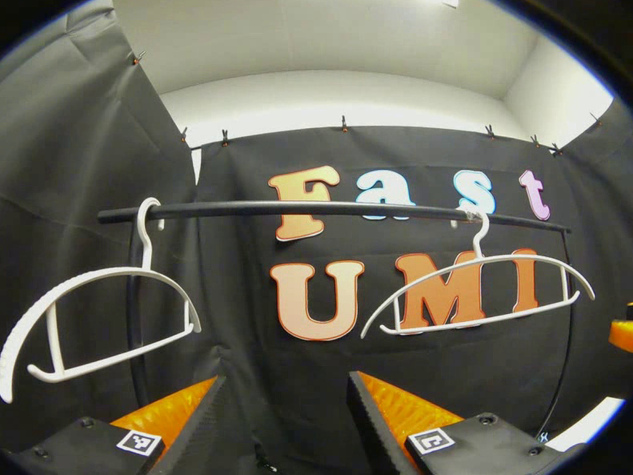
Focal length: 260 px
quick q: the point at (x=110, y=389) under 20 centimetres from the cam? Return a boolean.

false

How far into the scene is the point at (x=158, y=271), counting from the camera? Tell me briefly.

64.9 centimetres from the camera.

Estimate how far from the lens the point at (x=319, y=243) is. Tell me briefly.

Roughly 91.3 centimetres from the viewpoint.

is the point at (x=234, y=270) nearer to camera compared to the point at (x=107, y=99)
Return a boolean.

false

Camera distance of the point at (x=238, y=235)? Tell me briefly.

98.3 centimetres or so.

